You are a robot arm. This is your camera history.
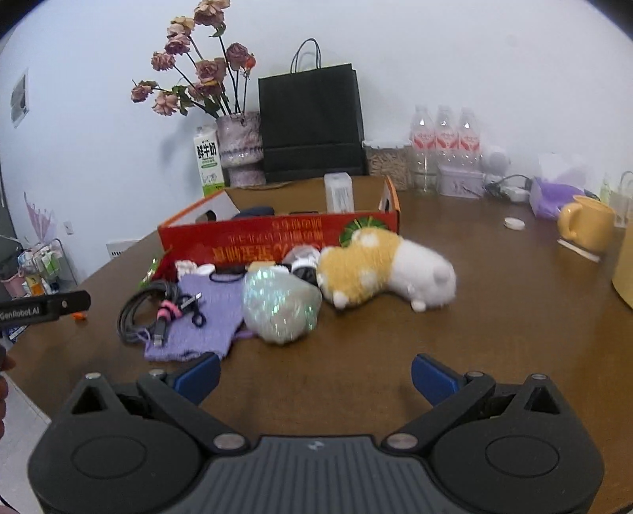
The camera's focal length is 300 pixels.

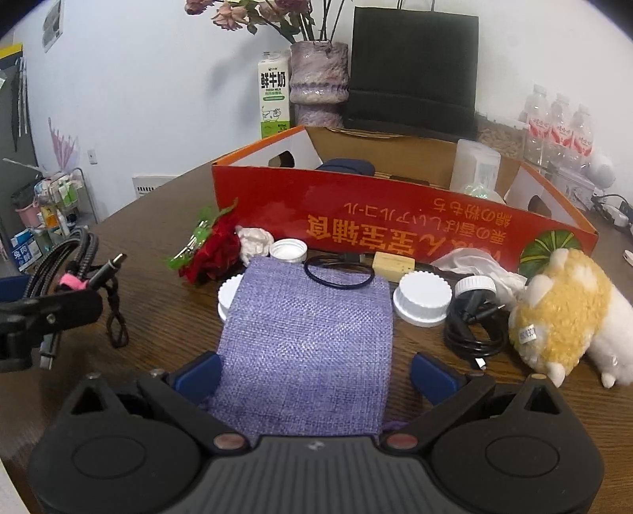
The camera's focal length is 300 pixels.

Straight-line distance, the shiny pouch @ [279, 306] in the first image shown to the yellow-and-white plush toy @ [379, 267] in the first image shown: 11.0 cm.
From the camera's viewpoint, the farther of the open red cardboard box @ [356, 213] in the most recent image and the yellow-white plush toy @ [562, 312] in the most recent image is the open red cardboard box.
